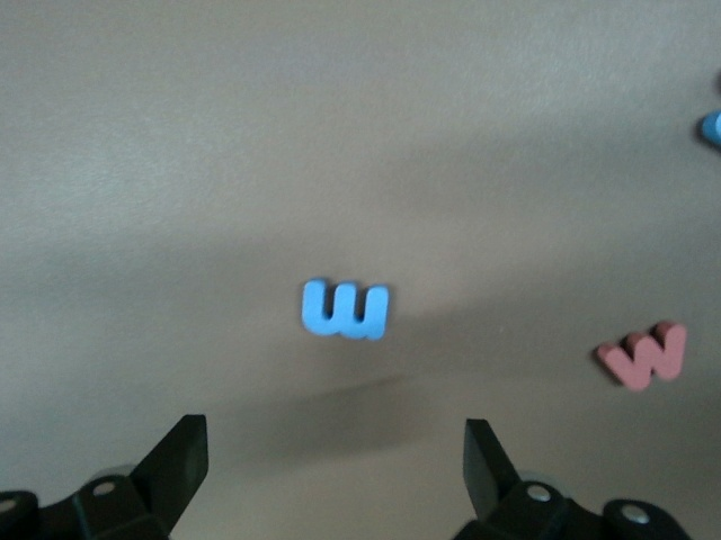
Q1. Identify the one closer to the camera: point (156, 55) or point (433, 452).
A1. point (156, 55)

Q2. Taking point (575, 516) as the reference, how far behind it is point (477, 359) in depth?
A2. 10.1 centimetres

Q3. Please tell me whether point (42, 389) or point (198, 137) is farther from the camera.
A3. point (42, 389)

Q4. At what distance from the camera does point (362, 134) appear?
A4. 18.0 centimetres

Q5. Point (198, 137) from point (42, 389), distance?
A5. 14.5 centimetres

